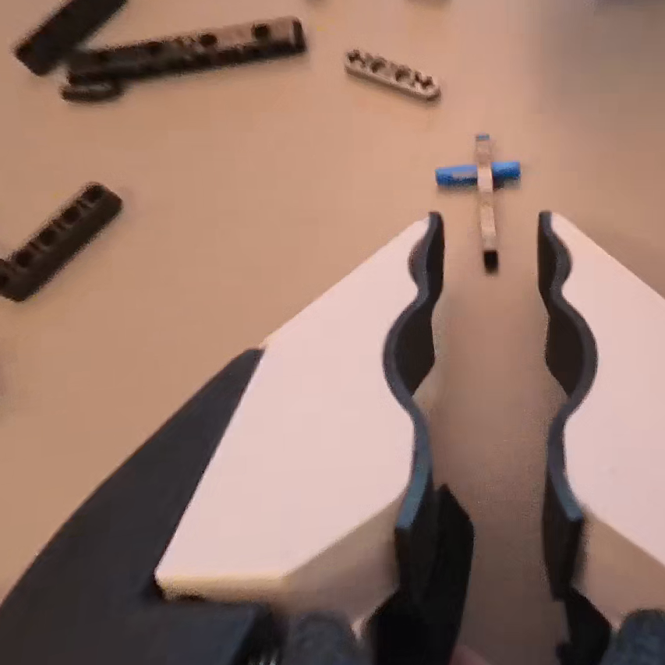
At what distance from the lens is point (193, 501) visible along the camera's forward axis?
79 mm

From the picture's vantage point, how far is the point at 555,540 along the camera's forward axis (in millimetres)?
71

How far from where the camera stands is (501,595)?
147 mm

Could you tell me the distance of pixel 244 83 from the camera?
200 millimetres

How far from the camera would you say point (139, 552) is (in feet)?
0.247

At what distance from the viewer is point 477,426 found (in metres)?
0.158

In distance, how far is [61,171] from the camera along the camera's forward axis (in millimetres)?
208

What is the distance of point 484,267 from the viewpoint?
166 mm

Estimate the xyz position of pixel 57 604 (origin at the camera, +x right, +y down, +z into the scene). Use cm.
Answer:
(-2.4, 2.6, 7.2)

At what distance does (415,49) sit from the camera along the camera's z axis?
0.188 m
